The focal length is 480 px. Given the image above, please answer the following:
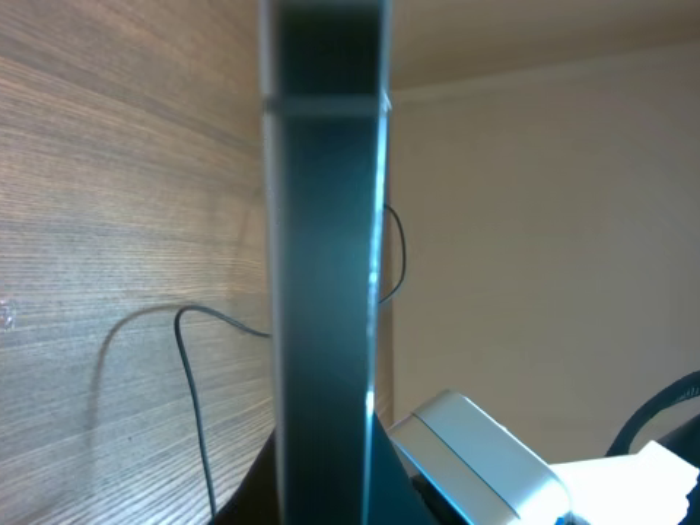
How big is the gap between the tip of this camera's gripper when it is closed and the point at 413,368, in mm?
852

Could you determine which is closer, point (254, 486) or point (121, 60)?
point (254, 486)

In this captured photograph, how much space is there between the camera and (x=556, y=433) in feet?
2.69

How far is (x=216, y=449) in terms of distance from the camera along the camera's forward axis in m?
0.43

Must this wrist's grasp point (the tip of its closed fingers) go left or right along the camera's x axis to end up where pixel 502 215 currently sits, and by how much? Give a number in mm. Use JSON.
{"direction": "right", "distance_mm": 276}

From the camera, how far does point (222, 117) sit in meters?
0.46

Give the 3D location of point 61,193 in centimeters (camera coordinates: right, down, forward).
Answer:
(-18.7, -4.5, 29.8)

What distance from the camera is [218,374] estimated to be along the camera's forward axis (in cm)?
44.0

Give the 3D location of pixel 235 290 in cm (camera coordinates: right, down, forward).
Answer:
(-11.5, 2.9, 47.1)

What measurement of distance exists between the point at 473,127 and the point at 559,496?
84.9 centimetres

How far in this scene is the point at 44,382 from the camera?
0.929ft

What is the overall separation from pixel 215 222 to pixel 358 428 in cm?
41.1

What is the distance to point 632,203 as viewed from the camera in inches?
30.83

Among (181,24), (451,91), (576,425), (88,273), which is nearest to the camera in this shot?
(88,273)

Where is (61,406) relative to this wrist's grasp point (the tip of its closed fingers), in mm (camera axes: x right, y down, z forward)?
(-180, 58, 198)

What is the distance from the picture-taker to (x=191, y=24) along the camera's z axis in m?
0.42

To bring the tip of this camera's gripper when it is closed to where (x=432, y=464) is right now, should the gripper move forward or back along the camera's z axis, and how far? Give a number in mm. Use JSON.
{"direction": "forward", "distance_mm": 23}

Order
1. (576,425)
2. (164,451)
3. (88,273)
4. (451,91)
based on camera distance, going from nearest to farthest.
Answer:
(88,273), (164,451), (576,425), (451,91)

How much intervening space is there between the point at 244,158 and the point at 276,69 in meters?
0.47

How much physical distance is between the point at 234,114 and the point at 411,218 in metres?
0.51

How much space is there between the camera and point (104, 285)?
0.33 meters

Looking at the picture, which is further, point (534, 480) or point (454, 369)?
point (454, 369)

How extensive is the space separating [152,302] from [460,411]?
0.999ft

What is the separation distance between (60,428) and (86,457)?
32mm

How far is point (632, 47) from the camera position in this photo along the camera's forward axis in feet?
2.57

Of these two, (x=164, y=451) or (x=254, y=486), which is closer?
(x=254, y=486)

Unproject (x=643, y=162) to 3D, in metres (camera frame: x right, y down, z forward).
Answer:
(0.474, -0.161, 0.778)
